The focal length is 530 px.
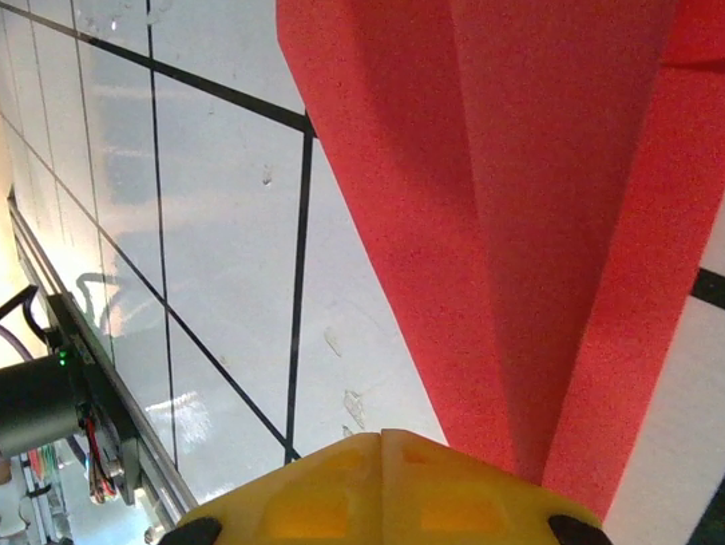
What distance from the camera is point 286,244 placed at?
0.464 feet

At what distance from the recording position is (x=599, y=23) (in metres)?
0.067

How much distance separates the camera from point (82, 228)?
329mm

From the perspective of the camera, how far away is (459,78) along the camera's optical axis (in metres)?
0.086

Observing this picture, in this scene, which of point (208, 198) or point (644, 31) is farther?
point (208, 198)

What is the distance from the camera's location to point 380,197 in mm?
107

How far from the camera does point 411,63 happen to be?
0.093 m

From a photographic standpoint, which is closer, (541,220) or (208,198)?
(541,220)

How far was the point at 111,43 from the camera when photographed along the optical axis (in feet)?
0.712

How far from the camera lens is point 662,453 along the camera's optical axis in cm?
7.4

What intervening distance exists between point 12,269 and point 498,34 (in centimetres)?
71.1

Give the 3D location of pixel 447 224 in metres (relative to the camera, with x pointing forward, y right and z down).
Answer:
(0.094, 0.015, -0.009)

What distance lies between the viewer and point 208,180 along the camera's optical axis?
17.1 centimetres

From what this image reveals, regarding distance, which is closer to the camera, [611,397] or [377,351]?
[611,397]

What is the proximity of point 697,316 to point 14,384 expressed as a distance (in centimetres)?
41.1

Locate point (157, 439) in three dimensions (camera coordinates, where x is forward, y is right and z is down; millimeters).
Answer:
(295, -114, 93)

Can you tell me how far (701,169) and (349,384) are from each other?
0.092 meters

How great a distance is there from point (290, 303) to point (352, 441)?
6.6 centimetres

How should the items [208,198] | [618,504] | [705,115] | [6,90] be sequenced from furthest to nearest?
[6,90], [208,198], [618,504], [705,115]

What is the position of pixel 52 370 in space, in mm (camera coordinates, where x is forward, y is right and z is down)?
(377, -221, 70)

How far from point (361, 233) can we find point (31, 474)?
1285mm

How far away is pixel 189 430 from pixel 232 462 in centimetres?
4.4

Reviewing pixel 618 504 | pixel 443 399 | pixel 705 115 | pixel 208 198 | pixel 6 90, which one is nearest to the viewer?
pixel 705 115
